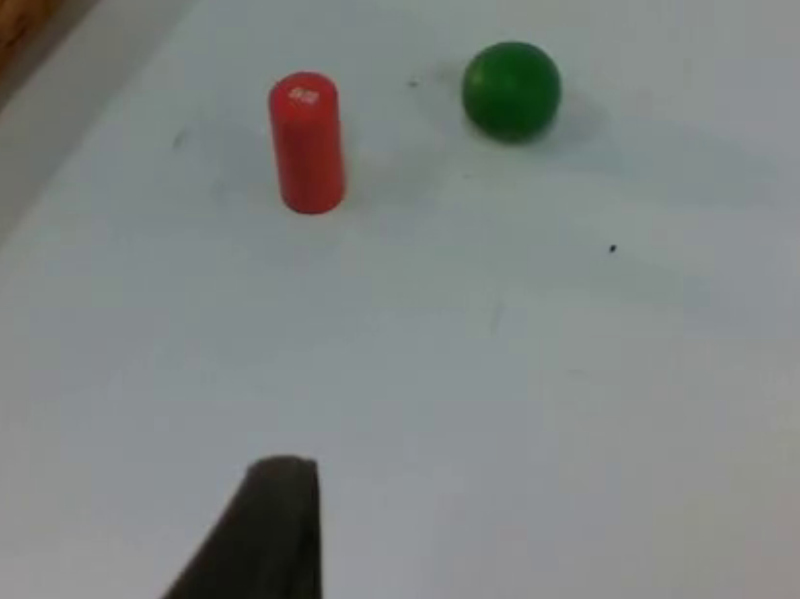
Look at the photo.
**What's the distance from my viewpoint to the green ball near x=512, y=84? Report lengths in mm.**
About 517mm from the camera.

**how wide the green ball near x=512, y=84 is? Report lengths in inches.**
1.7in, roughly.

